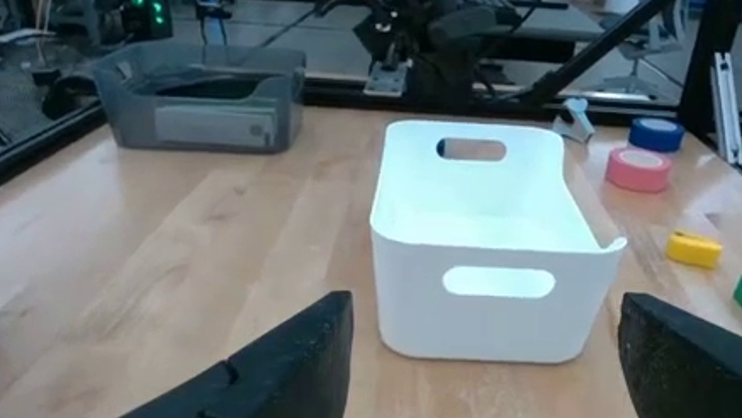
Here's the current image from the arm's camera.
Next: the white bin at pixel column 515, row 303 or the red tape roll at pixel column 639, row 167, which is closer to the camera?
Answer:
the white bin
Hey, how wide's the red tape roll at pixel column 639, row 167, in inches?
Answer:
about 2.4 inches
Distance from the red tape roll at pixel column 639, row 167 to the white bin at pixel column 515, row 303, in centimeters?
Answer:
about 31.8 centimeters
